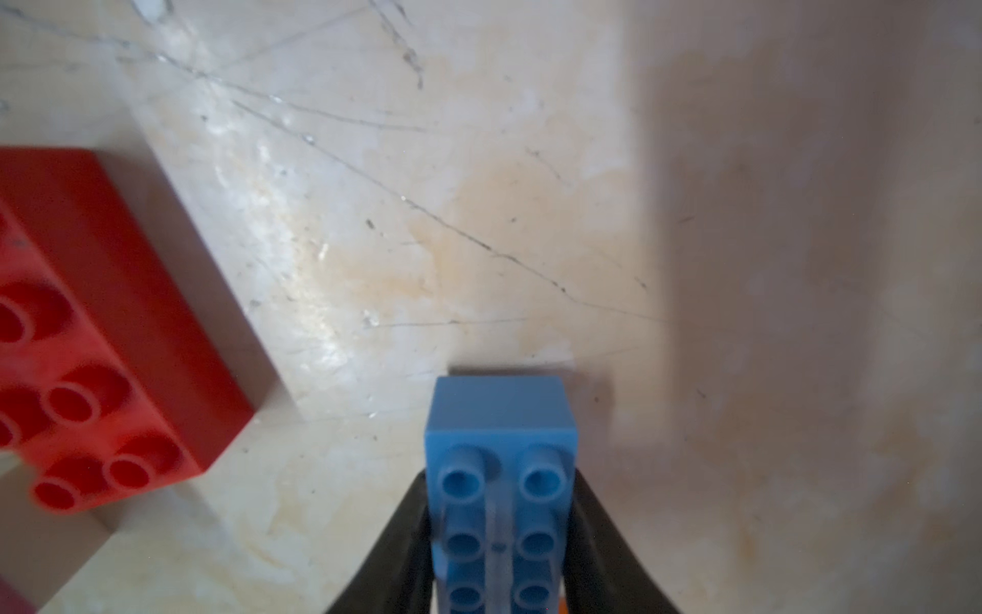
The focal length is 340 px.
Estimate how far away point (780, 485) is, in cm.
11.5
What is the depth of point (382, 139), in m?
0.073
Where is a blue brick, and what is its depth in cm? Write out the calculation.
Pixel: (499, 427)
Edge pixels: (428, 495), (571, 495)
Size in pixels = 571 − 428 = 143 px
True size ≈ 3.2 cm
Depth = focal length × true size ÷ size in pixels = 340 × 3.2 ÷ 143 = 7.6 cm
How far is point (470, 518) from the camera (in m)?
0.074
